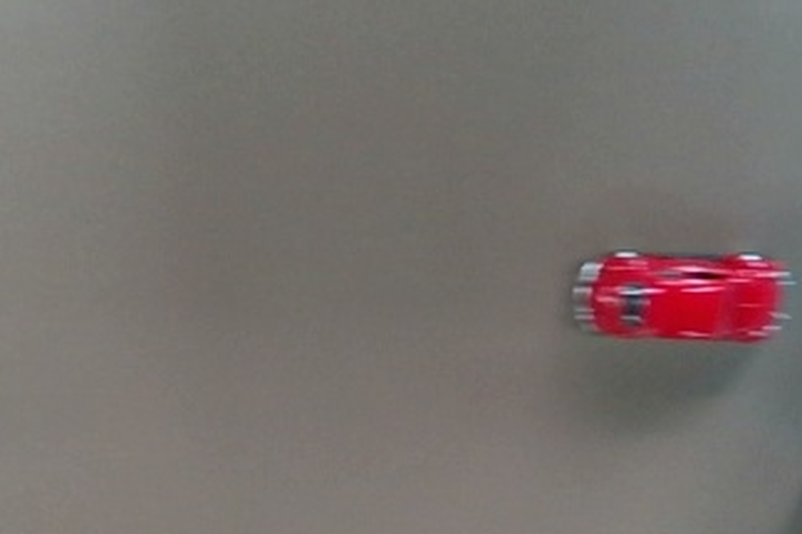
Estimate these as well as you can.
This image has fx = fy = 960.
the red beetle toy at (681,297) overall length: 10.6 cm
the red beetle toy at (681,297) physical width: 4.5 cm
